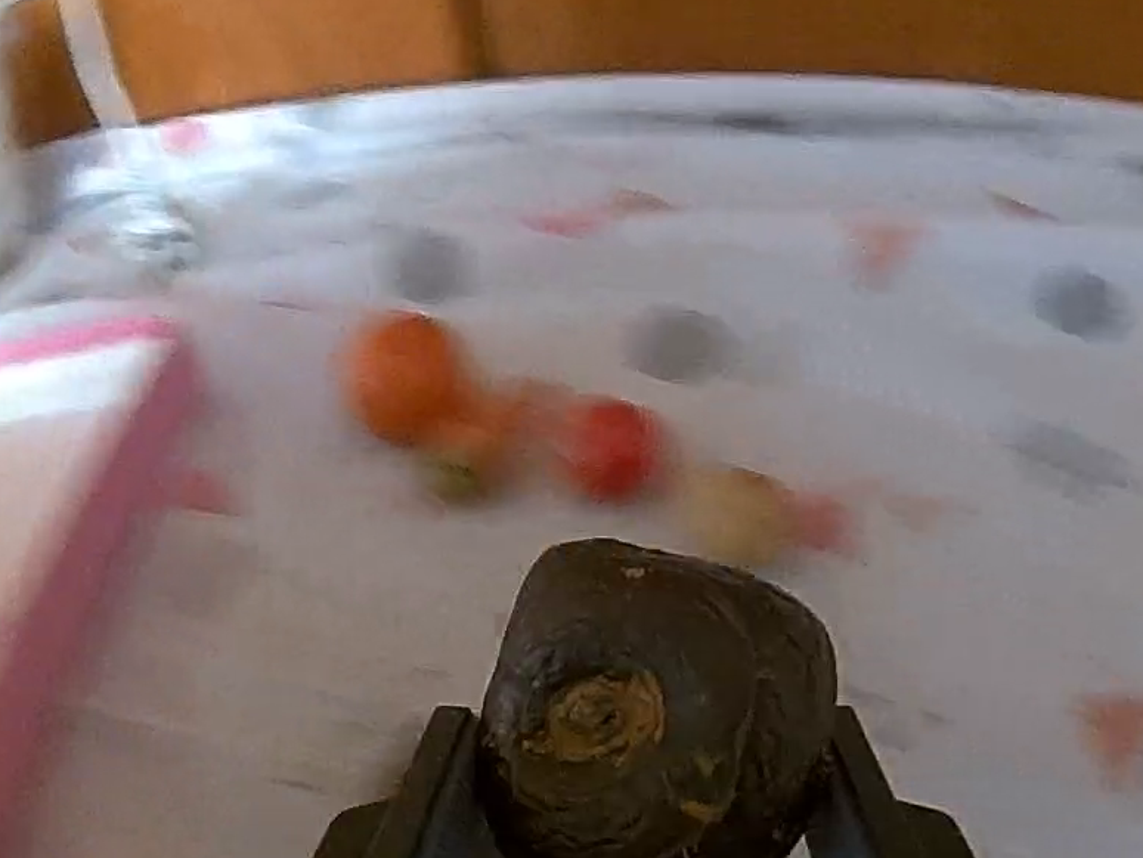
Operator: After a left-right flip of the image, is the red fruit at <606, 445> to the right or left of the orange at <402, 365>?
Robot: left
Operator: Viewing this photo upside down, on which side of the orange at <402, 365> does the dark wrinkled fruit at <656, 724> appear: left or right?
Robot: left
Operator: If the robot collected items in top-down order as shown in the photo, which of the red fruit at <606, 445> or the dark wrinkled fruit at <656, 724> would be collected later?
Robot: the dark wrinkled fruit
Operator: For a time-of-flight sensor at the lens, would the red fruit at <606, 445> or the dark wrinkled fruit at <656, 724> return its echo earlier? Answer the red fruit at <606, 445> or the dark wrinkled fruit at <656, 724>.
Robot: the dark wrinkled fruit
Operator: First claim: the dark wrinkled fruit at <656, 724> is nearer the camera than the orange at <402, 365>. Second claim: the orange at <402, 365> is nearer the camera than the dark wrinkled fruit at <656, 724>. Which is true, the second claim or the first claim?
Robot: the first claim
